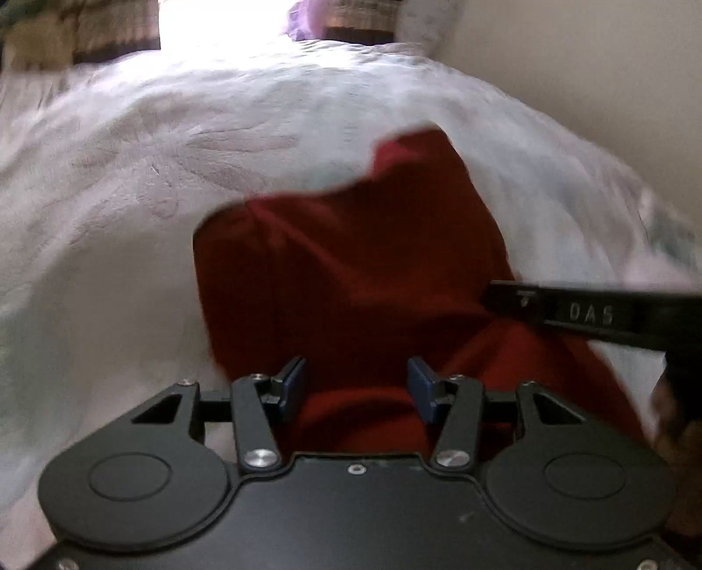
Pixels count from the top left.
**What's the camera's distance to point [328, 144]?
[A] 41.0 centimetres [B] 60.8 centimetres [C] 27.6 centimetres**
[C] 27.6 centimetres

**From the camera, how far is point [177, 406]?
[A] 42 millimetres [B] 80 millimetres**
[B] 80 millimetres

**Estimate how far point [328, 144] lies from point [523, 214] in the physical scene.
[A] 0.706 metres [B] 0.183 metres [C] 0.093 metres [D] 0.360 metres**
[B] 0.183 metres

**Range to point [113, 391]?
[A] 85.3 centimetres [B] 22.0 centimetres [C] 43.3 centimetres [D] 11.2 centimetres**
[D] 11.2 centimetres

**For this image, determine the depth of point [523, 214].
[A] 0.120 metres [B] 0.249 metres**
[B] 0.249 metres

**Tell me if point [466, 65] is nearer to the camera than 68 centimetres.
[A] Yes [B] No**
[B] No

